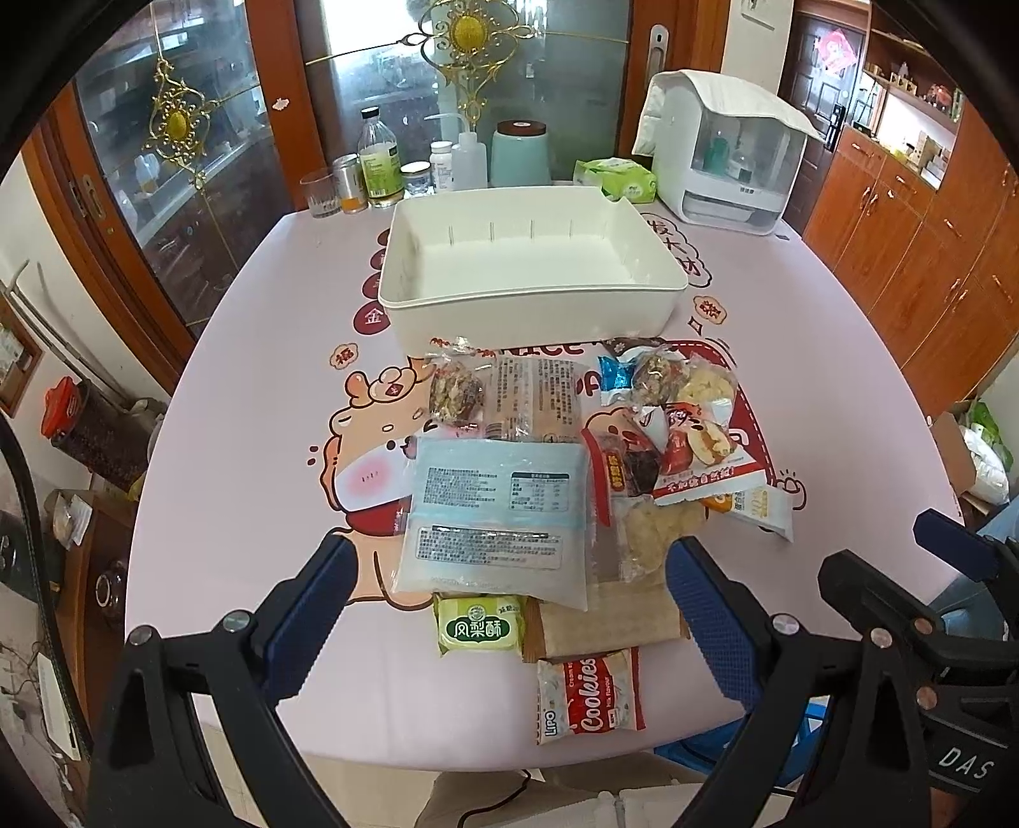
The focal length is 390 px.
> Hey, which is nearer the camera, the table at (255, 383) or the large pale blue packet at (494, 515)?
the large pale blue packet
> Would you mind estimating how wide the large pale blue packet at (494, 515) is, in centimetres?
13.4 centimetres
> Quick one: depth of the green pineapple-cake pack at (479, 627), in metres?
0.257 metres
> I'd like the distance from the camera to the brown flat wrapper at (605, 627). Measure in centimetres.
25.8 centimetres
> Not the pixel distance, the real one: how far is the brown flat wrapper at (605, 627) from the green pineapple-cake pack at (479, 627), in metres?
0.093 metres
